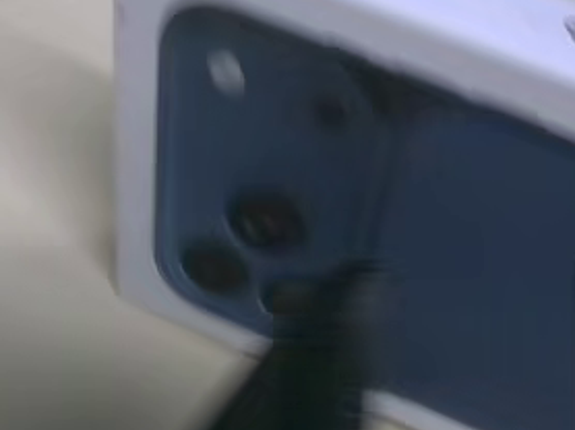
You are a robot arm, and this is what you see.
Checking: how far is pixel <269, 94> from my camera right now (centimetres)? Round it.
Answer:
Approximately 15 centimeters.
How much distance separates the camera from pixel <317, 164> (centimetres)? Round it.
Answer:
Approximately 15 centimeters.
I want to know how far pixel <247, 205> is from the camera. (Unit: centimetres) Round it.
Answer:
Approximately 17 centimeters.
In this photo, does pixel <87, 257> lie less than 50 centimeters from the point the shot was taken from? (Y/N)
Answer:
Y.
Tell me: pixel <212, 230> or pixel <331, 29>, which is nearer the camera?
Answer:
Pixel <331, 29>.
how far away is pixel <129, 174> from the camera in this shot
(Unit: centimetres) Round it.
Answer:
Approximately 18 centimeters.
